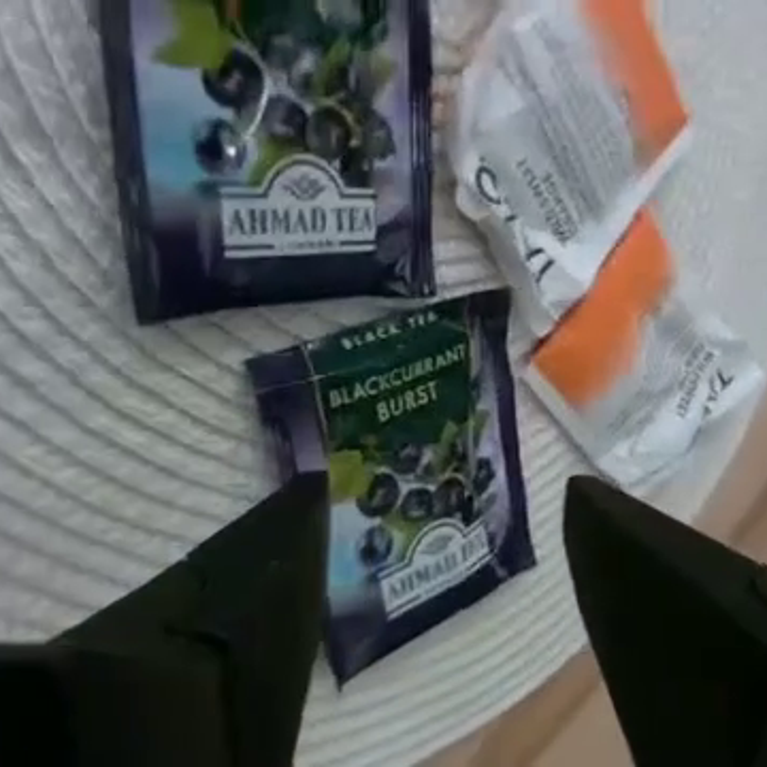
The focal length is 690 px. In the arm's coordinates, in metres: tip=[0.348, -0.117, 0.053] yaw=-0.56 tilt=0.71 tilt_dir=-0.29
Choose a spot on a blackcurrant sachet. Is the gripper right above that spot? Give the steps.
Blackcurrant sachet: at (414, 480)
Where the gripper would land: (314, 455)
Gap right in the picture ≈ 0.027 m
Gap up in the picture ≈ -0.010 m
Picture right, in the arm's axes = (cos(yaw), sin(yaw)) = (cos(-0.56), sin(-0.56)) = (0.847, -0.531)
Picture up, in the arm's axes = (-sin(yaw), cos(yaw)) = (0.531, 0.847)
Move = gap right · picture right + gap up · picture up = 0.027 · (0.847, -0.531) + (-0.010) · (0.531, 0.847) = (0.018, -0.023) m
New position = tip + move = (0.348, -0.117) + (0.018, -0.023) = (0.366, -0.140) m
Distance to move = √(0.018² + (-0.023)²) = 0.029 m
Lined up (within 0.02 m)? 0.029 ≥ 0.02, so no
